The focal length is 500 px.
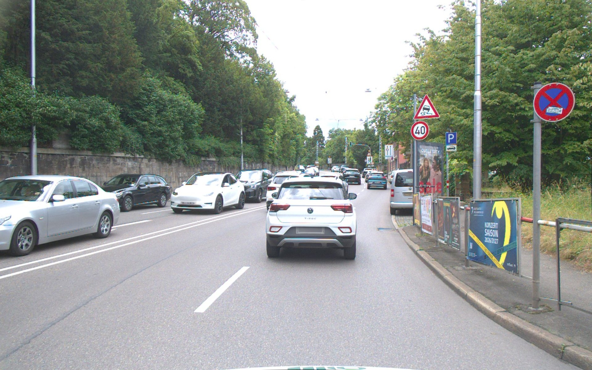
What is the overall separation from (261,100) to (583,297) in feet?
140

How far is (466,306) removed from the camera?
249 inches

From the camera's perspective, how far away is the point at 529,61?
1829 centimetres

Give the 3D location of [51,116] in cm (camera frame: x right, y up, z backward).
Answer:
(-990, 250, -1980)

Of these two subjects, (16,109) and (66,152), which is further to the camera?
(66,152)

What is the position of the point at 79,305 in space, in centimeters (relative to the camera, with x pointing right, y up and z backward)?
(-269, -144, -606)

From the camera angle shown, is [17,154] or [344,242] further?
[17,154]

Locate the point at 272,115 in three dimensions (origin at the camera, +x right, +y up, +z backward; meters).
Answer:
(-3.16, 6.98, -54.51)

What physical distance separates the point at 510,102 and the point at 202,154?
2218cm

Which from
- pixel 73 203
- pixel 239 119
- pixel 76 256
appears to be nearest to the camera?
pixel 76 256

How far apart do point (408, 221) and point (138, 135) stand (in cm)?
1628

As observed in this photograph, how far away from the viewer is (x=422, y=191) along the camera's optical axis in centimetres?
1376

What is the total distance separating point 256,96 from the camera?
152ft

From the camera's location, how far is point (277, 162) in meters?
61.6

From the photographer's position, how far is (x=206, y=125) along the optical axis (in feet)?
123

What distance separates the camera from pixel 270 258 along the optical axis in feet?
30.5

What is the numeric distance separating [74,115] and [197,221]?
8.56 meters

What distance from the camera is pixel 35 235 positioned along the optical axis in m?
9.69

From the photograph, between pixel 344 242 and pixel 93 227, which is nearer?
pixel 344 242

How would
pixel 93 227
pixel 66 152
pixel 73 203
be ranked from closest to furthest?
pixel 73 203 → pixel 93 227 → pixel 66 152

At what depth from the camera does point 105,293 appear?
6.68 metres

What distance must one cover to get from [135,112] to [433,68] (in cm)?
1616

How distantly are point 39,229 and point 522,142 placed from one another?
17.7 meters
